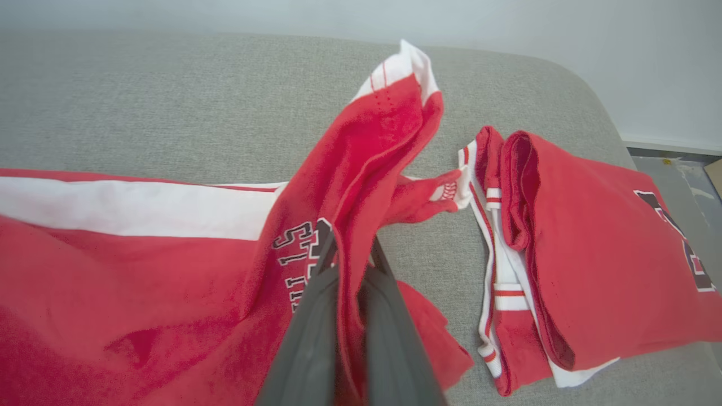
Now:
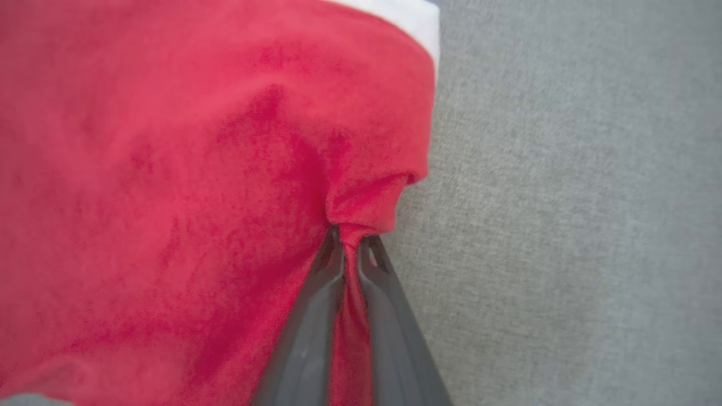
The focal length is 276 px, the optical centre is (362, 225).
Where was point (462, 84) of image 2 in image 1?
[245, 172]
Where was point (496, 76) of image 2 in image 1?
[265, 164]
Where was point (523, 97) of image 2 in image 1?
[282, 172]
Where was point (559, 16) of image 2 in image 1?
[301, 125]
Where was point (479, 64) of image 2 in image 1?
[254, 159]
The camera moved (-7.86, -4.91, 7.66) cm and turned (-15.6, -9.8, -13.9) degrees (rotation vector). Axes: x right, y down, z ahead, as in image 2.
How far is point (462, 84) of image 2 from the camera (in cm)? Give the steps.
Match in image 1: (245, 172)
Lens distortion: small
With the camera's turn undone = (245, 172) rotated by (15.6, 9.8, 13.9) degrees = (314, 70)
Shift in x = 314 - 462 = -148 px
Pixels from centre = 314 - 362 = -48 px
Depth = (focal length * move right - pixels from centre * move ahead) / shift = (276 * (-7.86) - (-48) * 7.66) / (-148) = (-2169.36 - (-367.68)) / (-148) = -1801.68 / (-148) = 12.2 cm
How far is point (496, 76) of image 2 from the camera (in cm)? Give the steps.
Match in image 1: (265, 164)
Lens distortion: small
With the camera's turn undone = (265, 164) rotated by (15.6, 9.8, 13.9) degrees = (335, 65)
Shift in x = 335 - 496 = -161 px
Pixels from centre = 335 - 362 = -27 px
Depth = (focal length * move right - pixels from centre * move ahead) / shift = (276 * (-7.86) - (-27) * 7.66) / (-161) = (-2169.36 - (-206.82)) / (-161) = -1962.54 / (-161) = 12.2 cm
